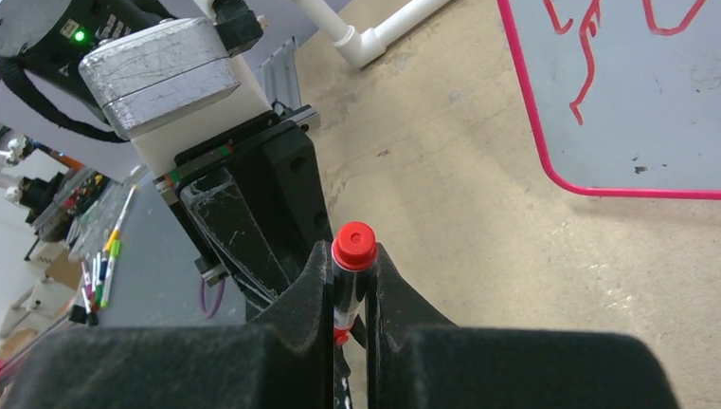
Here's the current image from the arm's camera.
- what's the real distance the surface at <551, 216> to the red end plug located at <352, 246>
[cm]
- About 22.9 centimeters
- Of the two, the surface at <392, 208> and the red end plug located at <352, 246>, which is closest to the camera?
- The red end plug located at <352, 246>
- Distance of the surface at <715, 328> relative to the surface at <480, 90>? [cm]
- About 25.1 centimeters
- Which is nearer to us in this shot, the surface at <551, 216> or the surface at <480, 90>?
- The surface at <551, 216>
